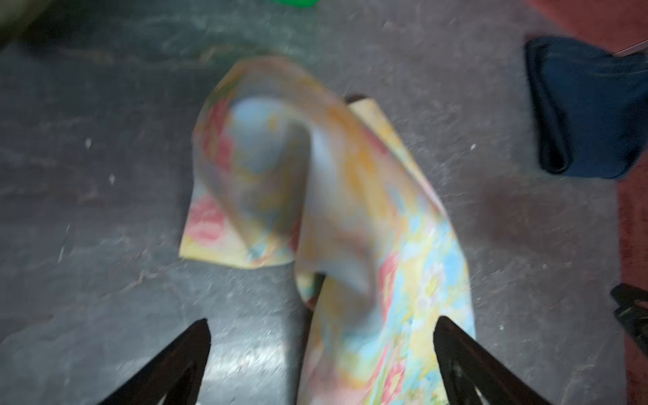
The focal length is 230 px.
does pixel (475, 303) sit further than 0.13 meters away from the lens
Yes

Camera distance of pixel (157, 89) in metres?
0.190 meters

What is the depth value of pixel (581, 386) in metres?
0.389 meters

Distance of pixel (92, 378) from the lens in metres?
0.163 meters

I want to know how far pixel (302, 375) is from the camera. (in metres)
0.188 meters

